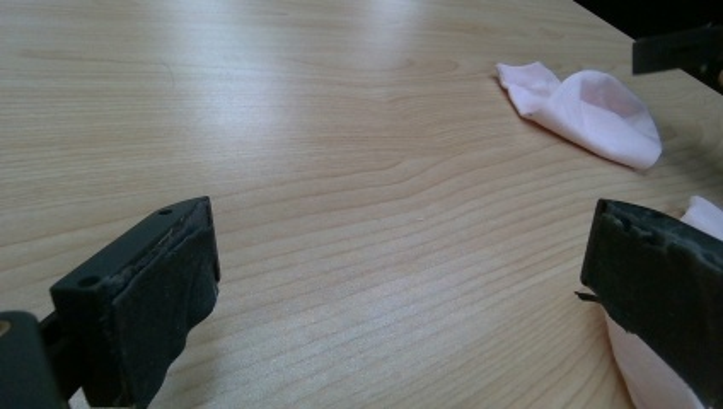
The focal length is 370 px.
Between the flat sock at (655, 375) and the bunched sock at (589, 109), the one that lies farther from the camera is the bunched sock.
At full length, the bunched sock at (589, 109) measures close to 12.5 cm.
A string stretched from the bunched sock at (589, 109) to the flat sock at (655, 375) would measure 20.7 cm.
